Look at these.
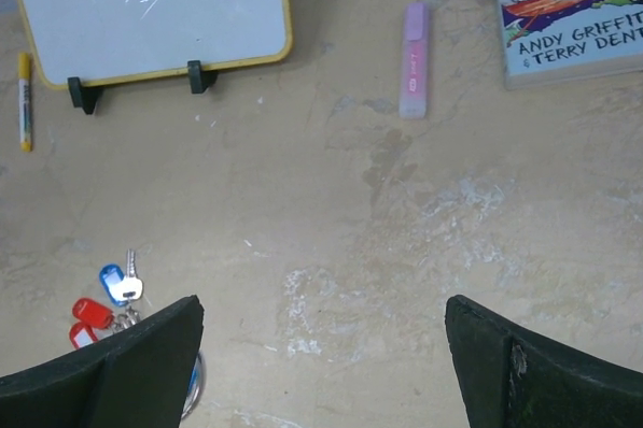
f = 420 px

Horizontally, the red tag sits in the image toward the left.
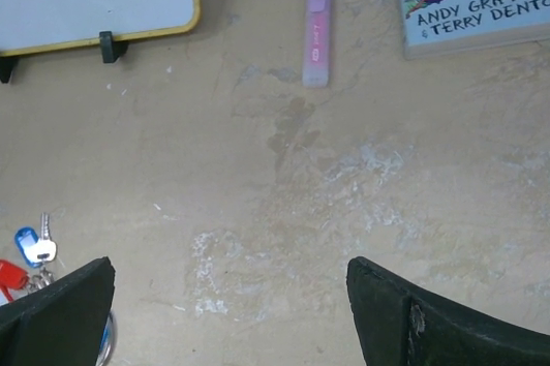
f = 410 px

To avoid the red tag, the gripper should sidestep right.
